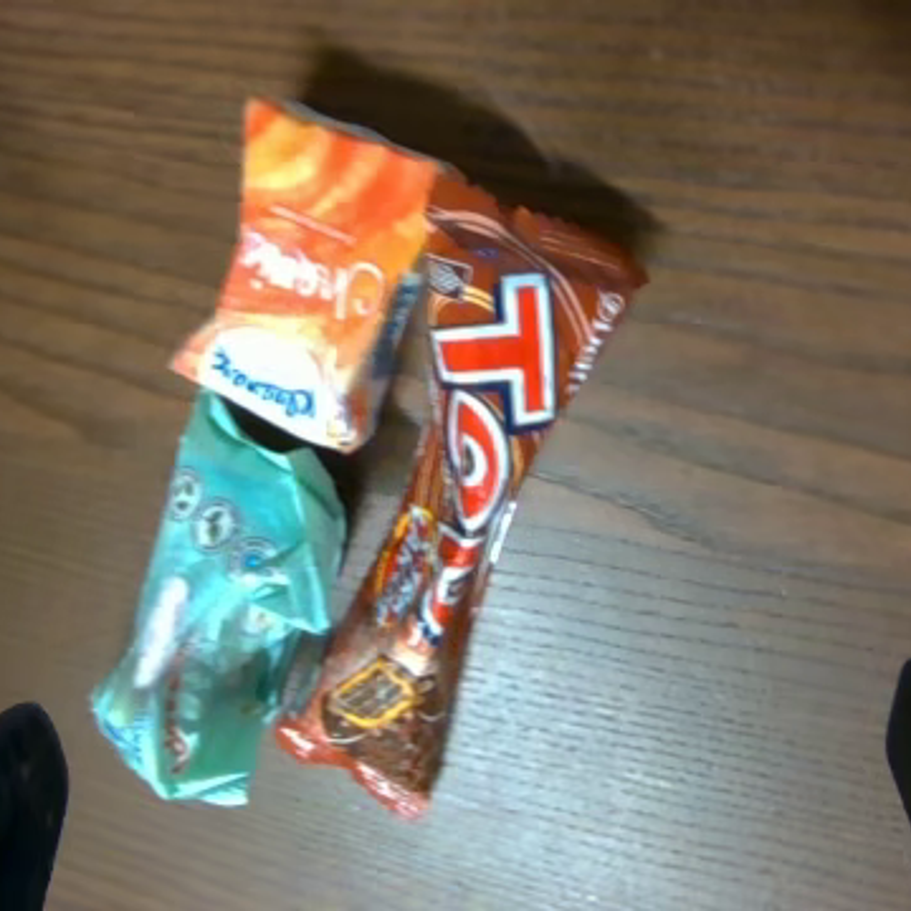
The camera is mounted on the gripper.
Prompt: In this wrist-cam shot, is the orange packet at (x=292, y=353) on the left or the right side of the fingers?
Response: Left

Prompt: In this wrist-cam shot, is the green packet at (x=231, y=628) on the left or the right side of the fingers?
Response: Left

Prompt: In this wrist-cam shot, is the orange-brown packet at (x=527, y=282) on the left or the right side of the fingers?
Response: Right

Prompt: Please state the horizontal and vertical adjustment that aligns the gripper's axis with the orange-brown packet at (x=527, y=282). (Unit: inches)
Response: 0.6 in to the right; 1.2 in up

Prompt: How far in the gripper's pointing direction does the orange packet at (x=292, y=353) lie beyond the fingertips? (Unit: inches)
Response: Approximately 4.4 in

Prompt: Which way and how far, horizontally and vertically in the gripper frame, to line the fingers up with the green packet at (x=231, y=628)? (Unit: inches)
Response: 2.2 in to the left; 2.2 in down

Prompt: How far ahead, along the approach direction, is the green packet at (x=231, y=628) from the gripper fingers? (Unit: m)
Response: Approximately 0.100 m

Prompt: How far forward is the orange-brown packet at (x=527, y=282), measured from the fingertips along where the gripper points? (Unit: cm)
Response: Approximately 10.8 cm

